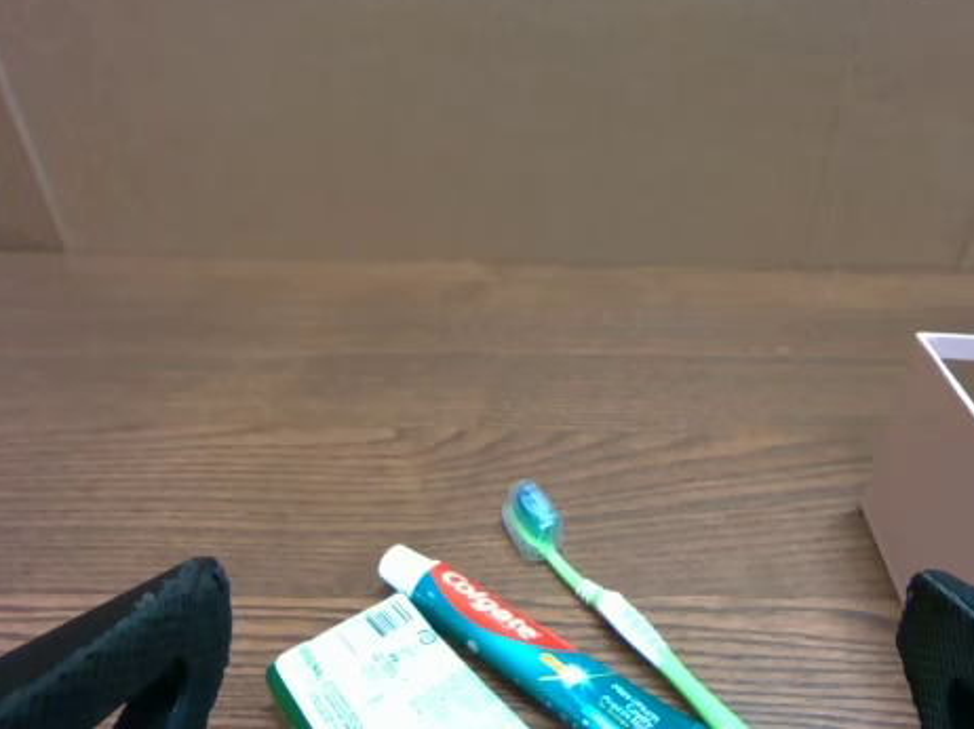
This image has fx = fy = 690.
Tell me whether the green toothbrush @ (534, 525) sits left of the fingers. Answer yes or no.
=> Yes
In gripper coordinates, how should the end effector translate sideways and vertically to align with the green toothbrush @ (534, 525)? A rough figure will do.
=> You'd move 0.02 m left and 0.14 m down.
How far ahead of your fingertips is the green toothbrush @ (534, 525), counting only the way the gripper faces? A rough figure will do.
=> Around 0.18 m forward.
